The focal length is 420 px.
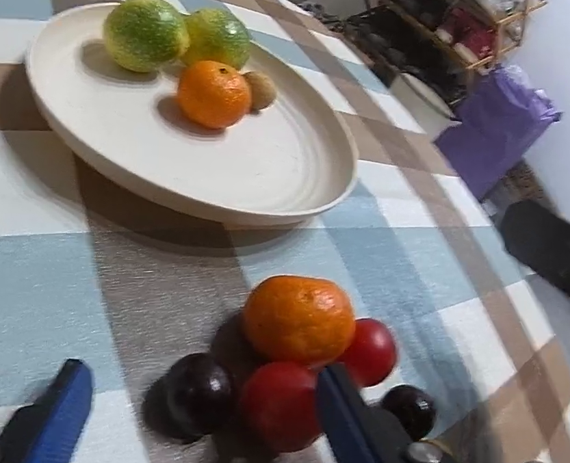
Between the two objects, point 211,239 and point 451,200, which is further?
point 451,200

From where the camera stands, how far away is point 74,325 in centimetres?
14.2

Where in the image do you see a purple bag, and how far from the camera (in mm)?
(499, 127), 1372 mm

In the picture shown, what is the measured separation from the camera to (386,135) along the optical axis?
434mm

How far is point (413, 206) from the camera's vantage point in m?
0.359

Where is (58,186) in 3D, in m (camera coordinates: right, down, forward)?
(-0.105, -0.023, 0.177)

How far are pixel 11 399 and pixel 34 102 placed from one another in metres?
0.170

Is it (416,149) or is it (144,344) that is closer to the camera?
(144,344)

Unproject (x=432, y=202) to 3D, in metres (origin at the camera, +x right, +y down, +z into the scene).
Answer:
(0.144, -0.029, 0.390)

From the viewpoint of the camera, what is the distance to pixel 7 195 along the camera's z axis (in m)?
0.159

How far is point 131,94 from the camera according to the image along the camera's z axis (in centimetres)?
24.5

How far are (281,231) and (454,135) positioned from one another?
147.0 cm

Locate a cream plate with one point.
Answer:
[284, 185]

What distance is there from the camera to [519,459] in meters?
0.237

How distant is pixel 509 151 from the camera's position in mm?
1408

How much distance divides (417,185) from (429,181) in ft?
0.109

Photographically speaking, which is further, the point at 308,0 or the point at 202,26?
the point at 308,0

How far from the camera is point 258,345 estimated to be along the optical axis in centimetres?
16.3

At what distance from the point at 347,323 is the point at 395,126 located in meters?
0.355
